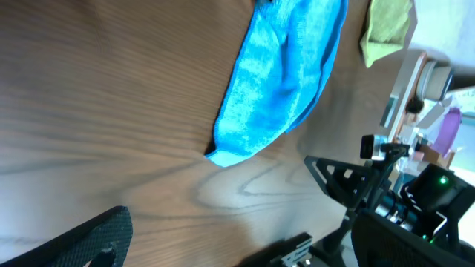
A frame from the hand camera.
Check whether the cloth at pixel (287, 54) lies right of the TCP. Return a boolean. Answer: true
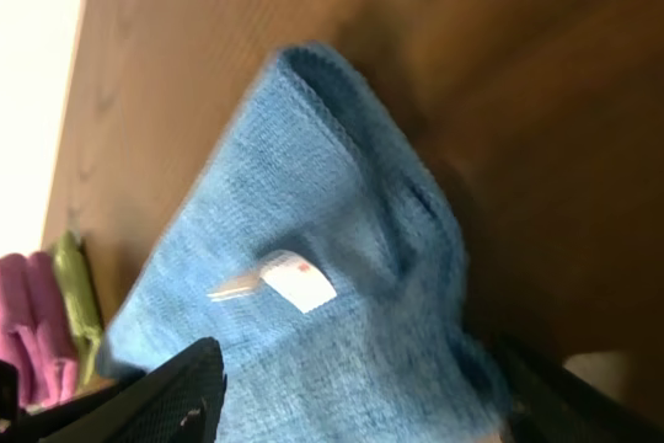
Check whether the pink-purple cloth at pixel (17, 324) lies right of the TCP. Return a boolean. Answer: false
